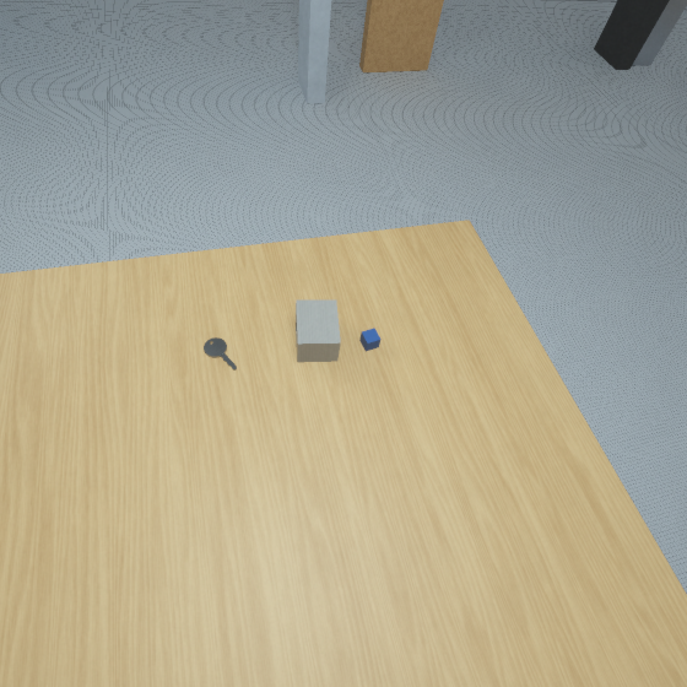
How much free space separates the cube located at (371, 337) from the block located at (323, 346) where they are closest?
Approximately 31 mm.
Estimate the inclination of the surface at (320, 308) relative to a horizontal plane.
Approximately 0 degrees.
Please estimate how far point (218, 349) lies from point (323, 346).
Approximately 129 mm.
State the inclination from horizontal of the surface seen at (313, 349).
Approximately 88 degrees.
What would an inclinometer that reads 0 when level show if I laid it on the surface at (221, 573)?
Approximately 0 degrees.
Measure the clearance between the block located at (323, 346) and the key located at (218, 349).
Approximately 73 mm.
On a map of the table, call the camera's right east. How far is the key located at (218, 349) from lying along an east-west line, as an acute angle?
Approximately 29 degrees.
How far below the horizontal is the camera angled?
Approximately 56 degrees.
